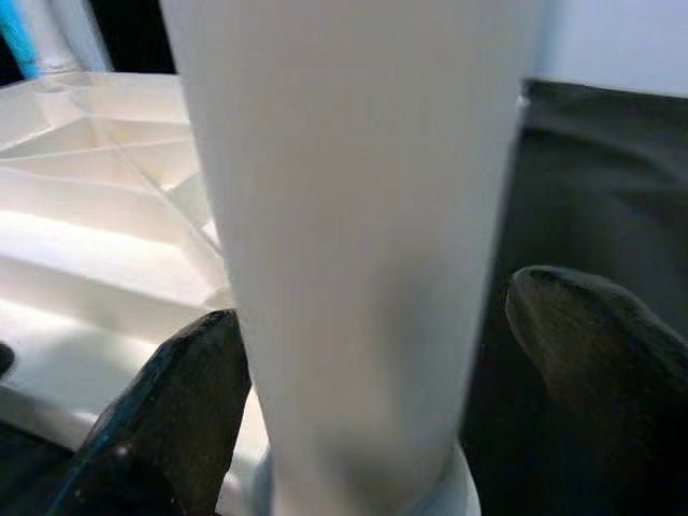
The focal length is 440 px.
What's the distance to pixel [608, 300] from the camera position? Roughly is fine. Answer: 7 centimeters
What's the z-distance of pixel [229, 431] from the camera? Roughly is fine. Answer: 8 centimeters
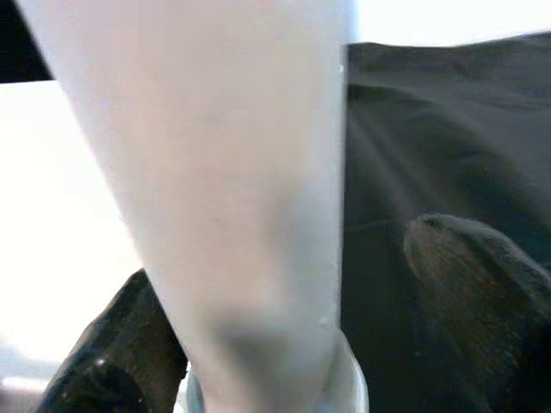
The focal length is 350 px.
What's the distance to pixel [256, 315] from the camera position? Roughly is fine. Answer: 6 centimeters
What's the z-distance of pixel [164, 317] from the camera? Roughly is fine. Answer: 7 centimeters
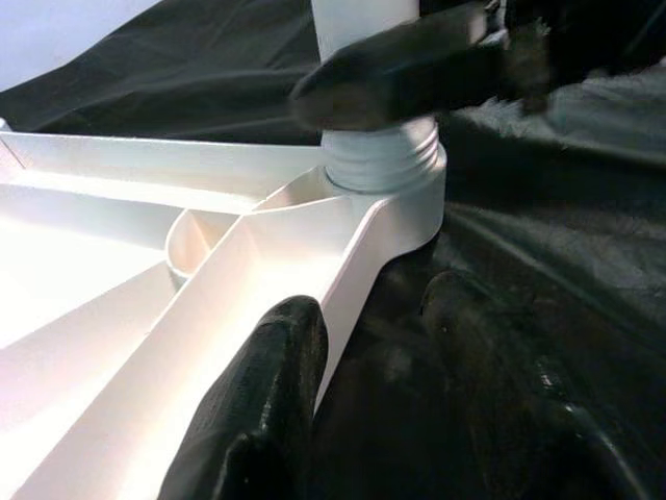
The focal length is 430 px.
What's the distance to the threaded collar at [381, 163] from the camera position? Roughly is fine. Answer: 17 centimeters
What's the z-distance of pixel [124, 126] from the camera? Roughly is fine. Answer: 35 centimeters
